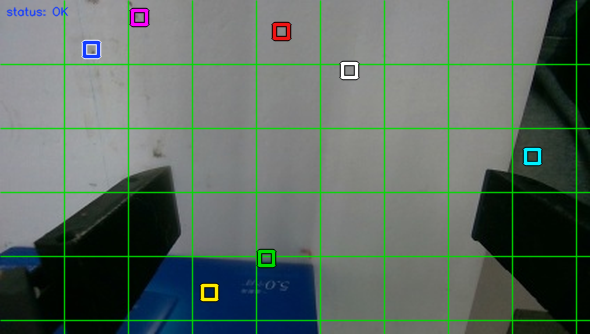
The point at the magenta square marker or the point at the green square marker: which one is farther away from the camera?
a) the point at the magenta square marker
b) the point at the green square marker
b)
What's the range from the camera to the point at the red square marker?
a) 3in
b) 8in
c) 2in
b)
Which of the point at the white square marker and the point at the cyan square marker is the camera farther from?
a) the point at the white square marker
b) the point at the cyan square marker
b)
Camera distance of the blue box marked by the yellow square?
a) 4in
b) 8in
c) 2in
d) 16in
b)
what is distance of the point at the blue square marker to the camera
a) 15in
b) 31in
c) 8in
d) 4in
c)
